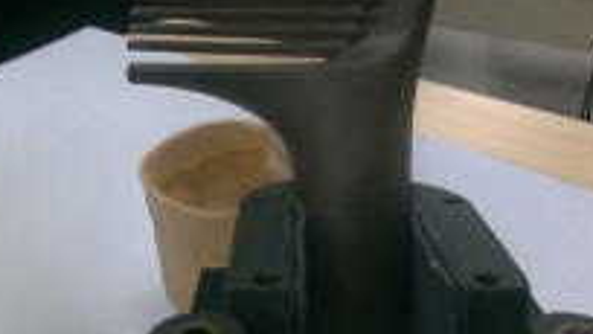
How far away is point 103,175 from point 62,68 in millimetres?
205

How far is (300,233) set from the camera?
0.085 metres

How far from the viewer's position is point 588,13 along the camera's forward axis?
1.397 m

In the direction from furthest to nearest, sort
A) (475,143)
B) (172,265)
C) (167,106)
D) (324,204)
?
(167,106) → (475,143) → (172,265) → (324,204)

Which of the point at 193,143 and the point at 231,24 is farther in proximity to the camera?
the point at 193,143

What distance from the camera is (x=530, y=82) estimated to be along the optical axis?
70.88 inches

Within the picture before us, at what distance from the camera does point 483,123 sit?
17.65 inches

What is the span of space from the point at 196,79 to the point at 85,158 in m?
0.363

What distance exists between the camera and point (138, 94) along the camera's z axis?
0.502 m

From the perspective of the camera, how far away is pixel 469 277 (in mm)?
75

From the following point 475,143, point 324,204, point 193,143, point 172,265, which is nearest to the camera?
point 324,204

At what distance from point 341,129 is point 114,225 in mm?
300

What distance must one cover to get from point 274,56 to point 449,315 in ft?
0.134

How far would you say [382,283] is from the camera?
0.292 feet

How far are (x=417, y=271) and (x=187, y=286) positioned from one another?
18.1 centimetres

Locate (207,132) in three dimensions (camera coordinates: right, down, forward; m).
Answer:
(-0.039, -0.015, 0.281)

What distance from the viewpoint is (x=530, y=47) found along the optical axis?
5.015 ft

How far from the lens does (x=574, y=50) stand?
4.780 feet

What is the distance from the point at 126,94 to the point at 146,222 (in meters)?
0.179

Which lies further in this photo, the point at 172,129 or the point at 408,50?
the point at 172,129

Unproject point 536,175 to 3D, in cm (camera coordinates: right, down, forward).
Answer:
(13.5, 0.5, 35.6)

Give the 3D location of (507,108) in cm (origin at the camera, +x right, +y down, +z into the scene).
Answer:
(15.3, -4.2, 46.1)

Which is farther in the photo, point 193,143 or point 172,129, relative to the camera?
point 172,129
